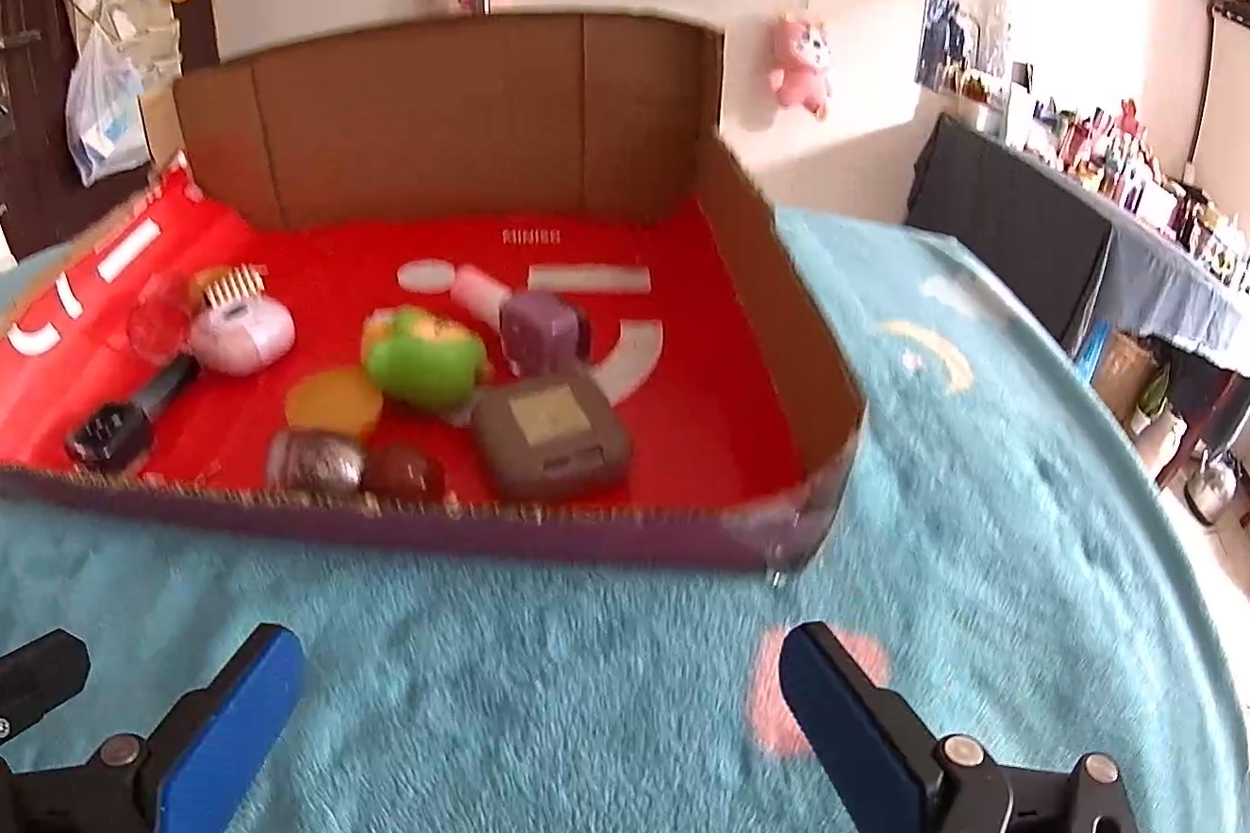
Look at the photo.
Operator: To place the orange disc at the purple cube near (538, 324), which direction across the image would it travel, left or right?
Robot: right
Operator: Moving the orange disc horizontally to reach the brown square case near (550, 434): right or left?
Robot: right
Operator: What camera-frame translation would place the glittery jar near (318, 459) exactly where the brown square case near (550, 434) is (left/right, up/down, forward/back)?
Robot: 7.3 cm right, 0.8 cm up and 1.5 cm forward
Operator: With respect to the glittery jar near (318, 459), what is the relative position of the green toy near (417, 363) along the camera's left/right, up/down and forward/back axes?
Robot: 2.7 cm right, 3.4 cm up and 2.6 cm forward
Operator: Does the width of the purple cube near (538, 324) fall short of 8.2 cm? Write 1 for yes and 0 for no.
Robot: 1
